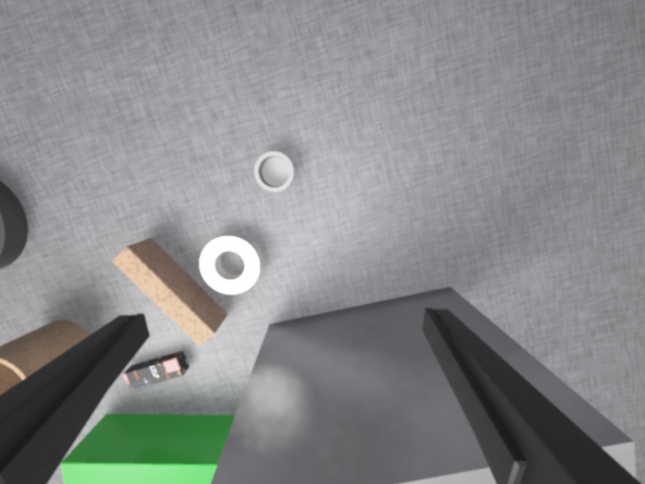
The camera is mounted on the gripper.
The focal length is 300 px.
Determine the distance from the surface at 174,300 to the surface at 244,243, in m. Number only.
0.086

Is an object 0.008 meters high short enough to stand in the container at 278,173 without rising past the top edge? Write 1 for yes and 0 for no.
1

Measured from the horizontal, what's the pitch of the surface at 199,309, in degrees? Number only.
89

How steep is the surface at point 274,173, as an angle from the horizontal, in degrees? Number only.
0

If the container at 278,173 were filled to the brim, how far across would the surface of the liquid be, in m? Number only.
0.031

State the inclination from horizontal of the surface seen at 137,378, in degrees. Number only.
0

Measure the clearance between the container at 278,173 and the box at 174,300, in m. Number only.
0.130

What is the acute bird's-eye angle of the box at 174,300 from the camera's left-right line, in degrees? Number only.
49

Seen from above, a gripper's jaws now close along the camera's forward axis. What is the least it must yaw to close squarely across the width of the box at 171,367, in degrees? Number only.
17

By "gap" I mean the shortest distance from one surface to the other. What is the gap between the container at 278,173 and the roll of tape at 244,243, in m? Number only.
0.057

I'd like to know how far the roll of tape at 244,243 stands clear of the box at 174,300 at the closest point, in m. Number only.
0.018

